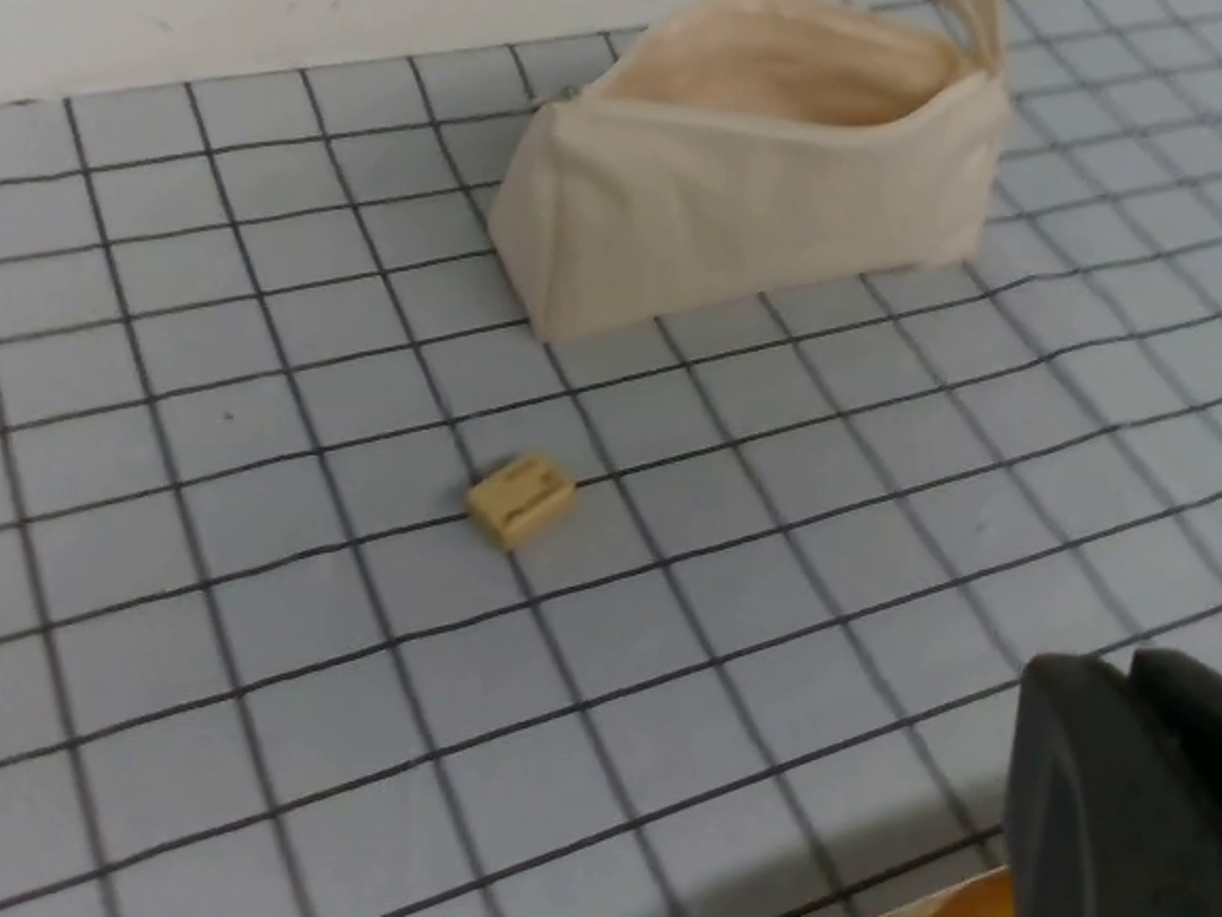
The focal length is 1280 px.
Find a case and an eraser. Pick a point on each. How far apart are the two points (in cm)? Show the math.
Case: at (763, 166), depth ≈ 46.4 cm
Eraser: at (522, 502), depth ≈ 45.0 cm
Gap across the image ≈ 14.9 cm
Depth gap = 46.4 − 45.0 = 1.4 cm
Distance = √(gap across the image² + depth gap²) = √(14.9² + 1.4²) = 15.0 cm
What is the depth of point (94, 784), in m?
0.38
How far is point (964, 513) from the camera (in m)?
0.49
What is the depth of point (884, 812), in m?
0.41
